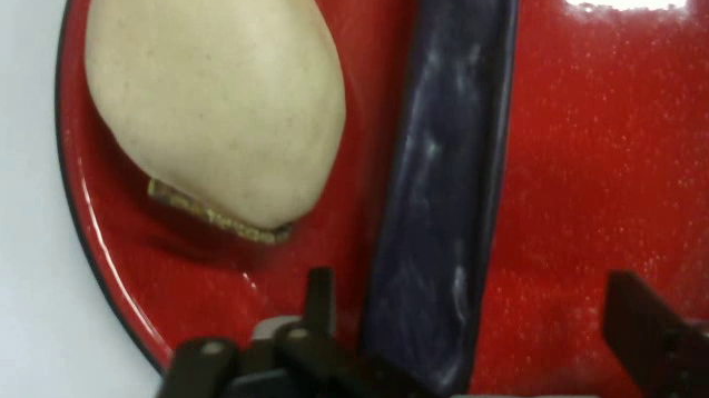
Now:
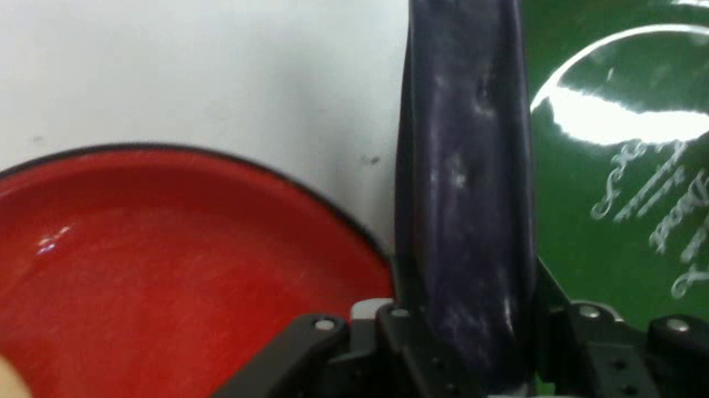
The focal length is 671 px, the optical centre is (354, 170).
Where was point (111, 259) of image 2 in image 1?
out of view
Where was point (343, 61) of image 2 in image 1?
out of view
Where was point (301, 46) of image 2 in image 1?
out of view
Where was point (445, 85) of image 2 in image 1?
moved
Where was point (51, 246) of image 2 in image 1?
out of view
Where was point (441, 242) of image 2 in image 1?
moved
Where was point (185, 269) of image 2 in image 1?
out of view
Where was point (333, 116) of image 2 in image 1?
out of view
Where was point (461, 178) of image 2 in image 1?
moved
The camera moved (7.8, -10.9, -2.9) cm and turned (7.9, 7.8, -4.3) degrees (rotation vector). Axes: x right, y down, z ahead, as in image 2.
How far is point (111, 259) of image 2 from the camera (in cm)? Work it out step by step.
In image 1: out of view, so can't triangulate
Depth by eye ≈ 27.5 cm
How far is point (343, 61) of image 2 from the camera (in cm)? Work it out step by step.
In image 1: out of view, so can't triangulate
Depth by eye ≈ 29.7 cm
